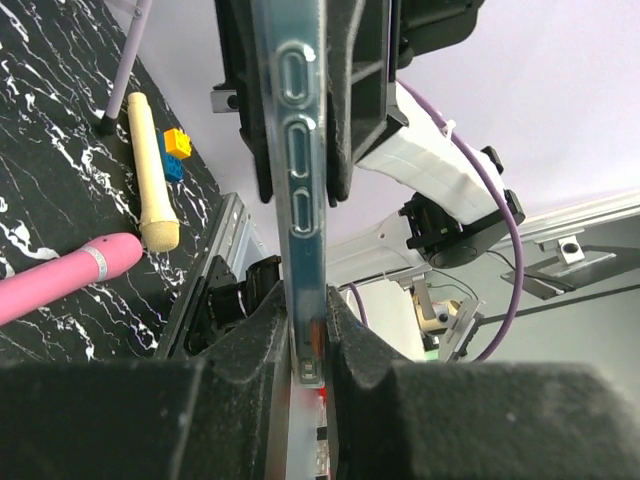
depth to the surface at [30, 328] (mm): 338
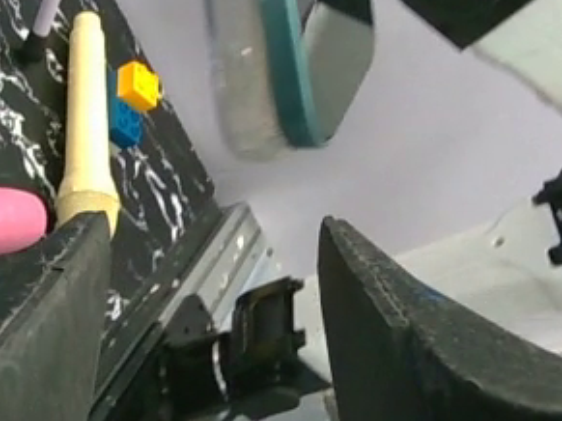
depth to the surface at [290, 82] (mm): 137
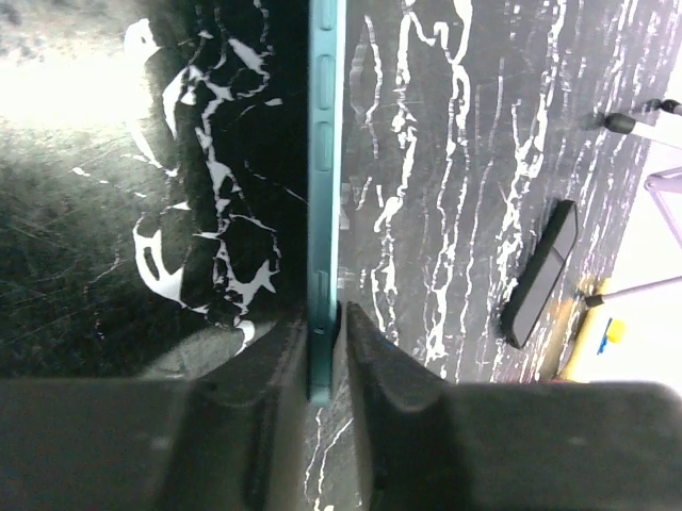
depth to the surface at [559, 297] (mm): 543
